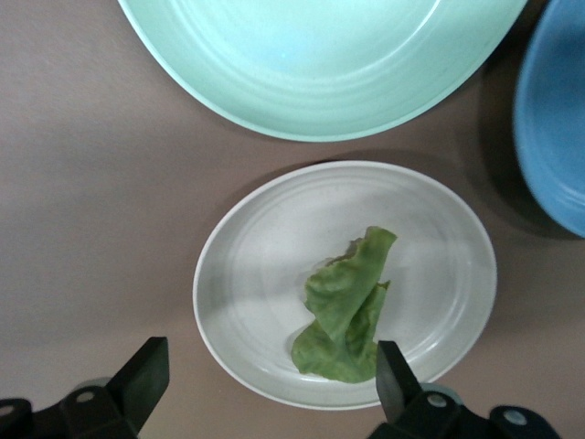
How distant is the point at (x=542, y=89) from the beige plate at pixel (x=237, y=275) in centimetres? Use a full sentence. Measured point to point, the beige plate at pixel (x=237, y=275) and the point at (x=542, y=89) are 21.0 cm apart.
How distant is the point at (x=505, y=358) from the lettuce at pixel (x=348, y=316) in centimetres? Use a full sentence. Measured point to point, the lettuce at pixel (x=348, y=316) and the point at (x=505, y=358) are 16.9 cm apart.
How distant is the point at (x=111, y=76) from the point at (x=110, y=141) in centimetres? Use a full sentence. Measured point to point, the point at (x=110, y=141) and the point at (x=111, y=76) are 3.7 cm apart.
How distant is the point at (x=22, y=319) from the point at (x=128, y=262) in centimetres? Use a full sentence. Measured point to point, the point at (x=128, y=262) and the point at (x=22, y=319) are 10.3 cm apart.
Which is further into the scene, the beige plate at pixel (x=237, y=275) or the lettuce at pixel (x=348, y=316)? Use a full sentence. Between the beige plate at pixel (x=237, y=275) and the lettuce at pixel (x=348, y=316), the more distant from the lens is the beige plate.
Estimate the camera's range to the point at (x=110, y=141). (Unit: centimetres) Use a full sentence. The point at (x=110, y=141) sits 20.9 cm from the camera.
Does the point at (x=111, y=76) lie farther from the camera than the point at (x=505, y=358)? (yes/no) no
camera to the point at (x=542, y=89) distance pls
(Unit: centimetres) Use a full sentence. The range from the camera to the point at (x=542, y=89) is 18.8 cm.
